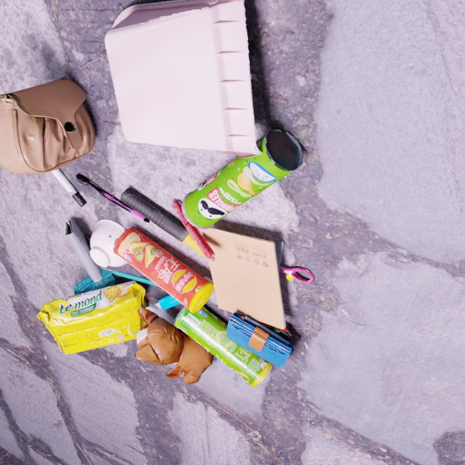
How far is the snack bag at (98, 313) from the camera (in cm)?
136.5
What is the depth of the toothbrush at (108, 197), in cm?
121.6
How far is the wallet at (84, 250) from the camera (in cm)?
133.0
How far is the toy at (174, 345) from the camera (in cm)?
129.5
